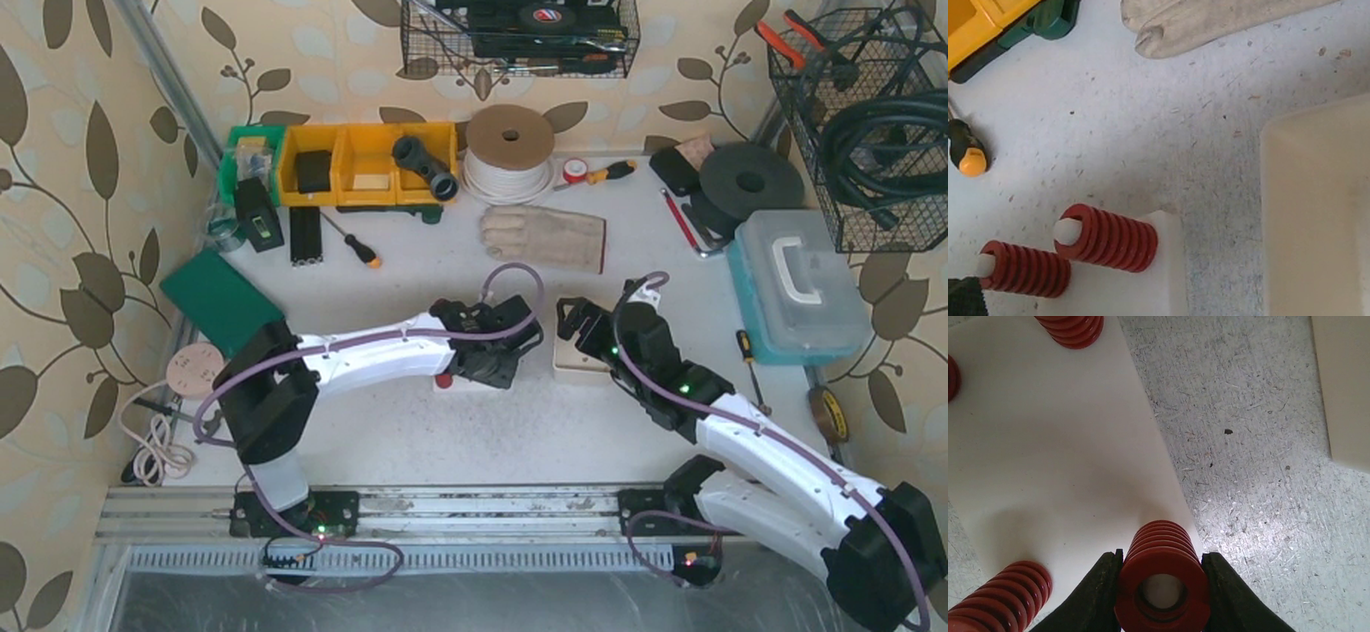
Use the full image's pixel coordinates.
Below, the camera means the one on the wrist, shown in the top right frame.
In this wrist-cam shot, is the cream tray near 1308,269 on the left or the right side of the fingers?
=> Right
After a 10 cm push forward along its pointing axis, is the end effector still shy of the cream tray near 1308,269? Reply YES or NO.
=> NO
